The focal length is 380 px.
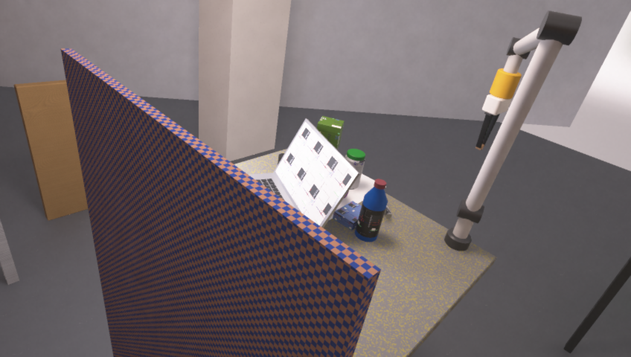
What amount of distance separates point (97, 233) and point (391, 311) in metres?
0.768

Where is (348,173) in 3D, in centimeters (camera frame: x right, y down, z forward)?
(8.3, -1.2, 96.8)

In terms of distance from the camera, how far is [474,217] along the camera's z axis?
1.013m

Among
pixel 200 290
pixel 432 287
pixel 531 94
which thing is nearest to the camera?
pixel 200 290

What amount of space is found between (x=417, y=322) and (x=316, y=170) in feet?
1.534

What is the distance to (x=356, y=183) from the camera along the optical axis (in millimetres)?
1249

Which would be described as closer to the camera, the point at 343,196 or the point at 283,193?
the point at 343,196

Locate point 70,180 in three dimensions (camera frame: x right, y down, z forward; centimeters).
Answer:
(-136.2, 1.0, 213.5)

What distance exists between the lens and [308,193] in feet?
3.525

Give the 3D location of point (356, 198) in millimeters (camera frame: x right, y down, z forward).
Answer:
(129, 65, 1219)

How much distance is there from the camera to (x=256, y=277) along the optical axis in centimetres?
49.5

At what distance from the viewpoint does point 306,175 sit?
1106mm

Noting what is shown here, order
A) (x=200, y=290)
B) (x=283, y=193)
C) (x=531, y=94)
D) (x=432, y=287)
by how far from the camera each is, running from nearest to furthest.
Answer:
(x=200, y=290) → (x=531, y=94) → (x=432, y=287) → (x=283, y=193)

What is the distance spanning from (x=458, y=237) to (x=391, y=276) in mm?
256

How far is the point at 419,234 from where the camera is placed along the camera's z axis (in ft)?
3.627

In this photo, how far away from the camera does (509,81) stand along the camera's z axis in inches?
45.26

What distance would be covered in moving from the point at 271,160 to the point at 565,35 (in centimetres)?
91.4

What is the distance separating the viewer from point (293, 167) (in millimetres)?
1172

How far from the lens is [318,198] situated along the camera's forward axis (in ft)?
3.392

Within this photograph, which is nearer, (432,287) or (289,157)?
(432,287)

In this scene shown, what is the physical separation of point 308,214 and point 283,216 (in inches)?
24.85

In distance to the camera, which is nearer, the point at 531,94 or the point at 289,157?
the point at 531,94

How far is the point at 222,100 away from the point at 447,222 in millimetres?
1864
